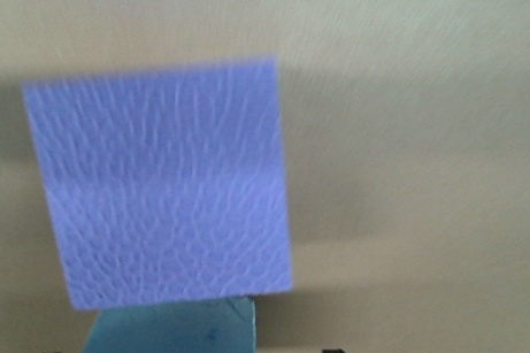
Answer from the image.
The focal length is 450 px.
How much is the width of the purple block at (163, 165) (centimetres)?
5.9 cm
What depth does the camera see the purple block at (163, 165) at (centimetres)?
About 10.8 cm.
